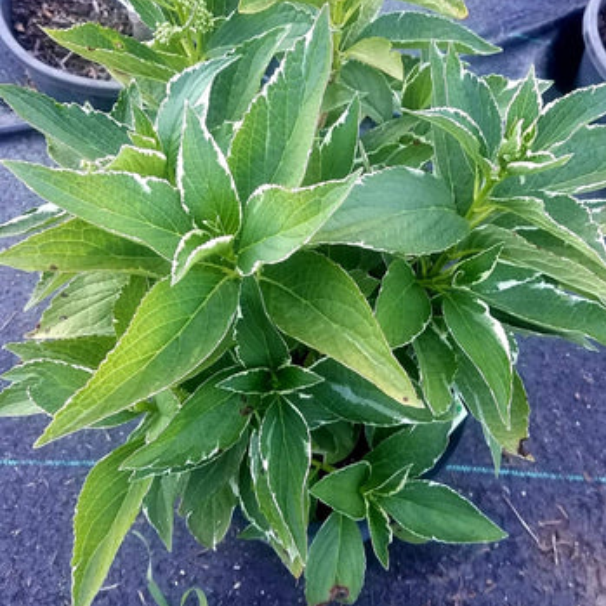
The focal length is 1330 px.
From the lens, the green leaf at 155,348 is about 79 centimeters away.
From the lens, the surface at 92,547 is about 90 centimeters away.
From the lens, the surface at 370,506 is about 102 centimeters away.
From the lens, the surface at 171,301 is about 80 centimeters away.
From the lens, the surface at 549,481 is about 127 centimeters away.
